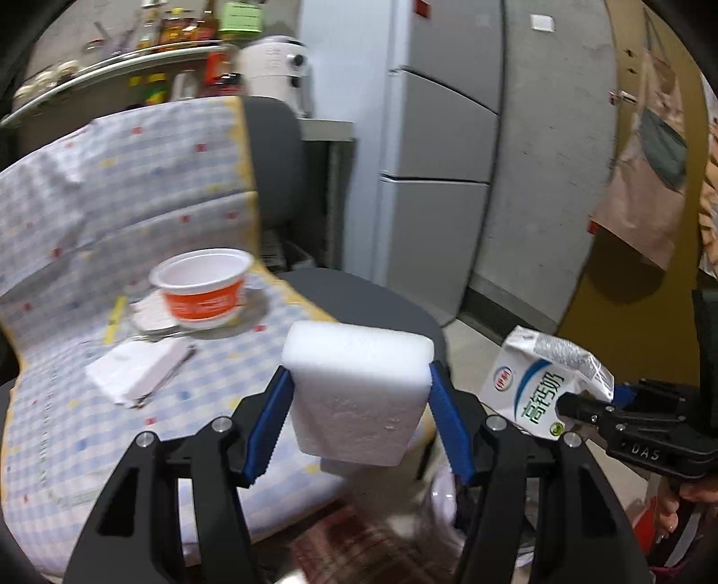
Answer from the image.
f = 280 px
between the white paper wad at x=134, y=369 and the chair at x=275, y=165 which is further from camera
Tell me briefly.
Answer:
The chair is deeper.
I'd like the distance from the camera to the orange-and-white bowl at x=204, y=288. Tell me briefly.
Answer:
I'd say 29.3 cm.
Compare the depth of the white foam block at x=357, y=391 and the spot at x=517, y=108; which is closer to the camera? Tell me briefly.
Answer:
The white foam block at x=357, y=391 is the nearer one.
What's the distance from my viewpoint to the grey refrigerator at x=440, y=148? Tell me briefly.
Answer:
It's roughly 62.3 cm from the lens.
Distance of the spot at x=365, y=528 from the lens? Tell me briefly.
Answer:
Roughly 23.1 cm from the viewpoint.
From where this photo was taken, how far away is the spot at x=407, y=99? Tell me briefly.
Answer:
I'd say 48.2 cm.
